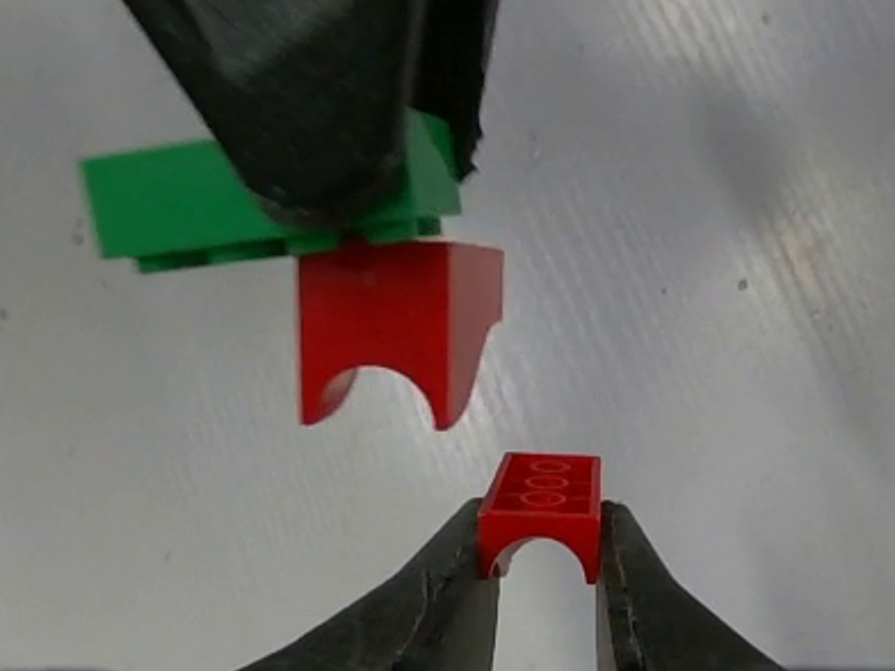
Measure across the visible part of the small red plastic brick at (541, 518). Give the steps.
True span ≈ 1.7 cm
Edges: (480, 518), (599, 518)
Apparent span = 599 - 480 = 119 px
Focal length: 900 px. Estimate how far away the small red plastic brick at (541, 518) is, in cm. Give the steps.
Distance = focal length · true span / apparent span = 900 · 1.7 / 119 = 12.9 cm
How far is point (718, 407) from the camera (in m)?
0.260
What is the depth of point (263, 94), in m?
0.073
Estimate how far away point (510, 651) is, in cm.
10.4
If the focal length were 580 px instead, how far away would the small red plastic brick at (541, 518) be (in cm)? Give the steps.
Distance = focal length · true span / apparent span = 580 · 1.7 / 119 = 8.3 cm
